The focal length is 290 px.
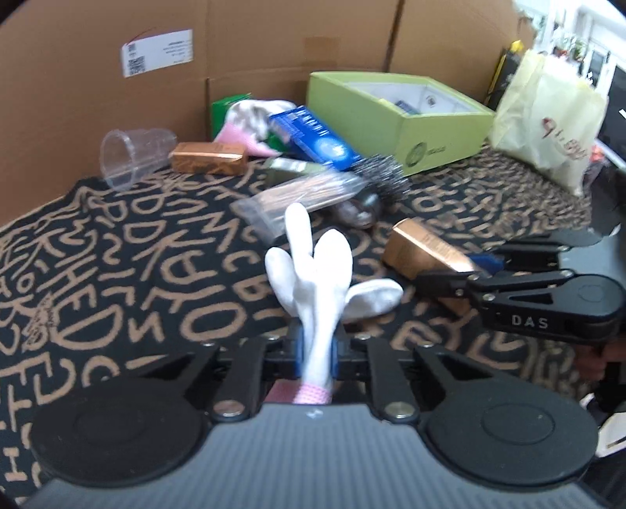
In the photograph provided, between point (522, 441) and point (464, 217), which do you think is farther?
point (464, 217)

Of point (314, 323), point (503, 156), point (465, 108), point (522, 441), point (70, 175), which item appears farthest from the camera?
point (503, 156)

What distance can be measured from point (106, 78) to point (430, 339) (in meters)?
0.380

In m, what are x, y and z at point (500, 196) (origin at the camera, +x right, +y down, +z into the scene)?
(0.267, -0.083, 0.353)

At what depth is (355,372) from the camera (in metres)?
0.098

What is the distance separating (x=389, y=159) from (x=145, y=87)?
27.5 cm

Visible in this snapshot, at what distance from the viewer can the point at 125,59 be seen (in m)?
0.201

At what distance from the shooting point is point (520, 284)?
0.130 meters

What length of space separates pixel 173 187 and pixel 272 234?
0.129 meters

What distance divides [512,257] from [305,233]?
15.2 centimetres

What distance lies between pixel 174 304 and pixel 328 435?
156 millimetres

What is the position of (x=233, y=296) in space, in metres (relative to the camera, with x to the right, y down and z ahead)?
(-0.054, 0.028, 0.188)

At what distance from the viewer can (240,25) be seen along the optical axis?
25.5cm

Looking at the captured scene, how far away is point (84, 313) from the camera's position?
15.4cm

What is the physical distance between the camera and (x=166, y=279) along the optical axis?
0.615 feet

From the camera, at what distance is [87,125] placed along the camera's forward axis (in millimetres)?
218

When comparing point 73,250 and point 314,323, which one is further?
point 73,250

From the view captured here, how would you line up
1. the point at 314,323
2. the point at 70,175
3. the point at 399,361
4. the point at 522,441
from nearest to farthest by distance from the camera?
the point at 522,441
the point at 399,361
the point at 314,323
the point at 70,175

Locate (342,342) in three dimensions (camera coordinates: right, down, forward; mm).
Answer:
(11, 34, 111)

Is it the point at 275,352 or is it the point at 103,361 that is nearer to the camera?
the point at 275,352

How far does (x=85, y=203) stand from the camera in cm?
22.3

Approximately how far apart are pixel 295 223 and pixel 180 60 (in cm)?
25.3

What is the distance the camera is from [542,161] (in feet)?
1.466
